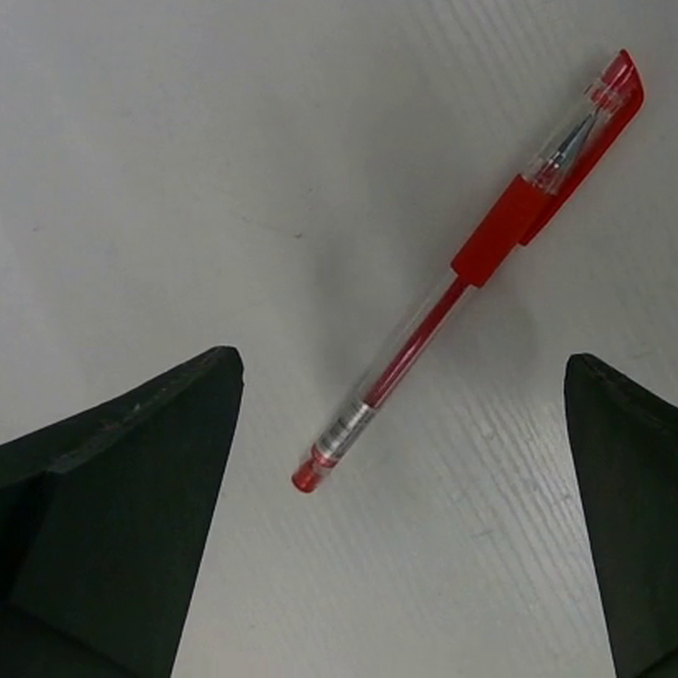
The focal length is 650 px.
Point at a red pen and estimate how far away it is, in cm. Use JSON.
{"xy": [612, 100], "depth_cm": 14.9}
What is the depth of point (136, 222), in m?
0.191
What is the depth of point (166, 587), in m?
0.108
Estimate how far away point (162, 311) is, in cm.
19.5
